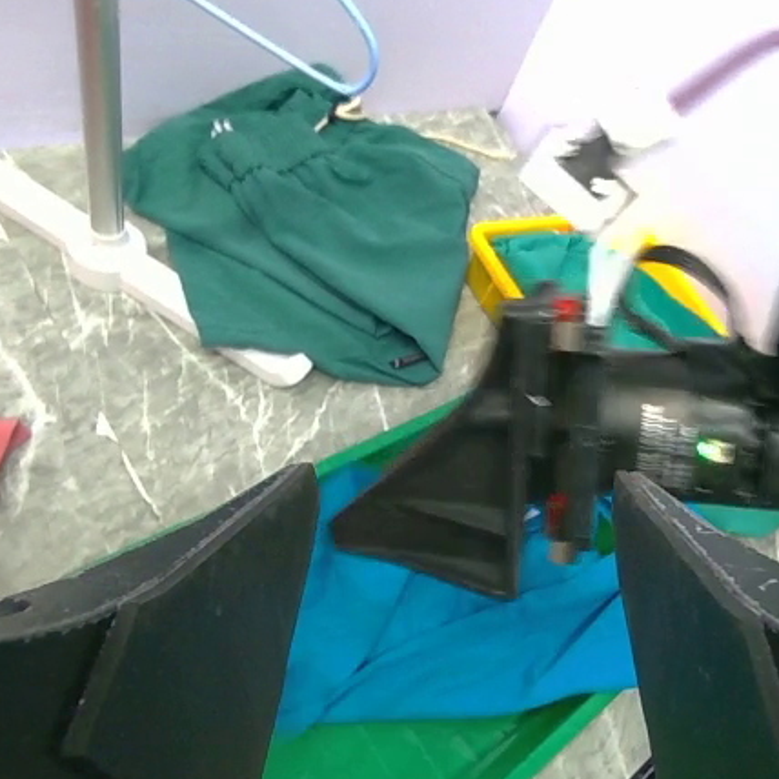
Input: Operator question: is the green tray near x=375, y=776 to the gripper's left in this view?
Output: yes
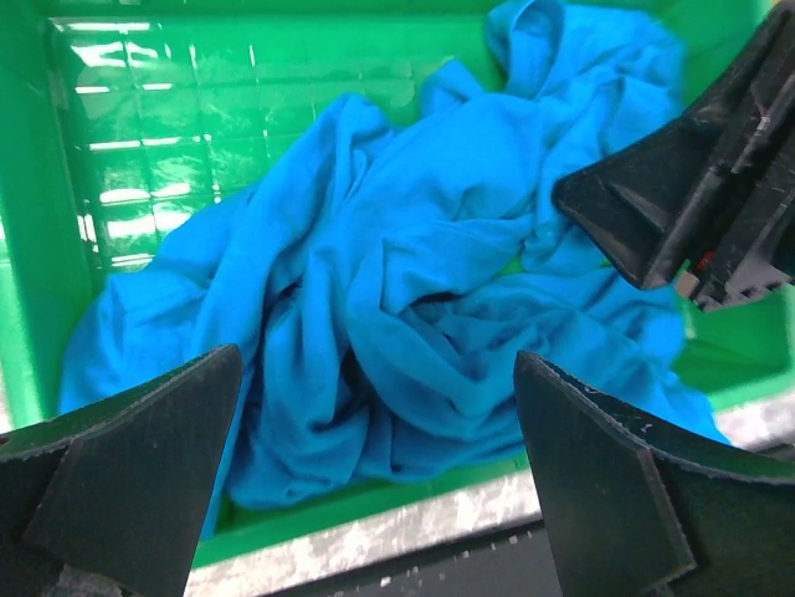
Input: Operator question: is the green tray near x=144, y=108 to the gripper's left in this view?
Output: yes
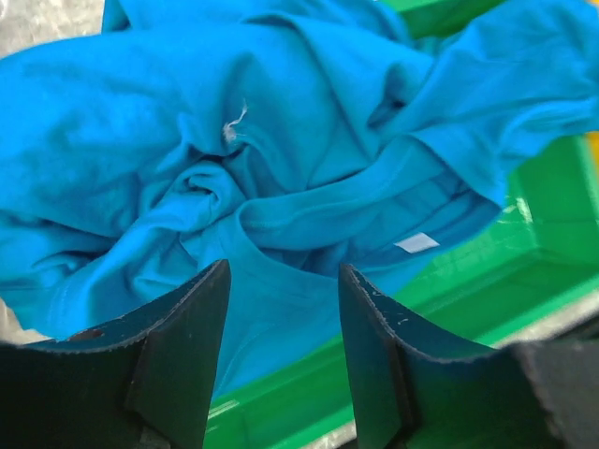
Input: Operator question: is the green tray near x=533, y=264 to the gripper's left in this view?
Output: no
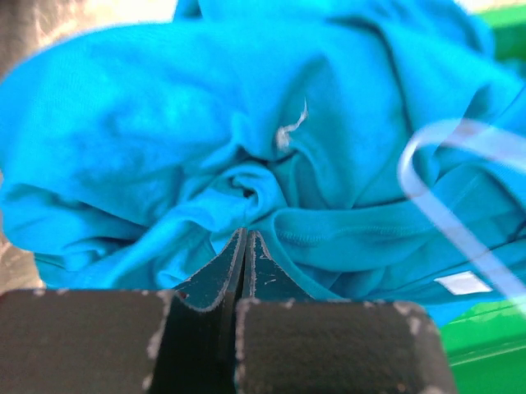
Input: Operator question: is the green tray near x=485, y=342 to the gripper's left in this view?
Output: no
